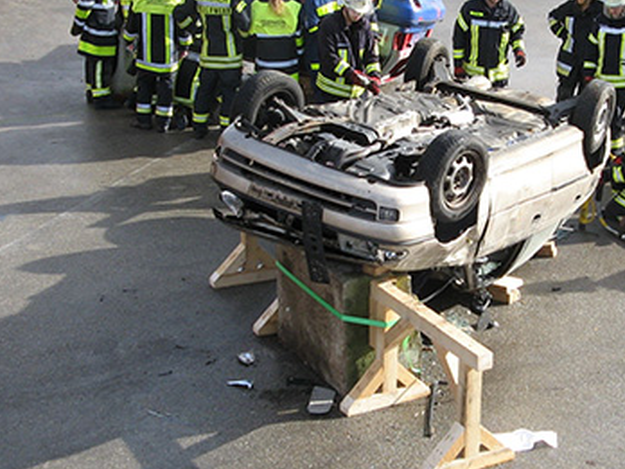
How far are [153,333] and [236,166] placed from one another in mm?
1300

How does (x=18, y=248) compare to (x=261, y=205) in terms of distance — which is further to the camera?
(x=18, y=248)

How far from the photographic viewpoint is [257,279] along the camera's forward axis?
8.24 meters

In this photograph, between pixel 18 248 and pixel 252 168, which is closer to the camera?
pixel 252 168

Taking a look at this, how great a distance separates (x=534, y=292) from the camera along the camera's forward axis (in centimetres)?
807

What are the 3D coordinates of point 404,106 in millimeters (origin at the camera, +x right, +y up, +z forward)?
(594, 822, 7568)

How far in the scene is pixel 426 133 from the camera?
717 centimetres

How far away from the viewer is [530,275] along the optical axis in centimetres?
832

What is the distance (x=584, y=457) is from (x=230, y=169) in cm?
258

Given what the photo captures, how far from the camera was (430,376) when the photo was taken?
23.1 feet

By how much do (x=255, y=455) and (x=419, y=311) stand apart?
1119 mm

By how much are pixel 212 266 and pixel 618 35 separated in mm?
3941

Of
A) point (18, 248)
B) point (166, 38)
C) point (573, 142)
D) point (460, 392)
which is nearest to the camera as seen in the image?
point (460, 392)

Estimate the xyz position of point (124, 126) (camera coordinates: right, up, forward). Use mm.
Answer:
(-1832, 1068, 11847)

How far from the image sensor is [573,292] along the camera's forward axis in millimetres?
8052

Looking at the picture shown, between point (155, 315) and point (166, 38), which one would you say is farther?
point (166, 38)

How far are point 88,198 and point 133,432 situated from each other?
3768mm

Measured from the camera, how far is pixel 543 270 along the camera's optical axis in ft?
27.6

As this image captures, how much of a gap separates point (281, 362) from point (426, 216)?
150 centimetres

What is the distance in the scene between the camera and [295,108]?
7.67 meters

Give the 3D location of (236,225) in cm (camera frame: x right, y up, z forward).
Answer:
(-45, 6, 711)

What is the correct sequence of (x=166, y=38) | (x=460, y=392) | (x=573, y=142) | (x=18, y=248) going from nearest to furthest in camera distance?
(x=460, y=392) < (x=573, y=142) < (x=18, y=248) < (x=166, y=38)

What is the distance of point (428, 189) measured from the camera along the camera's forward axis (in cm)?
624
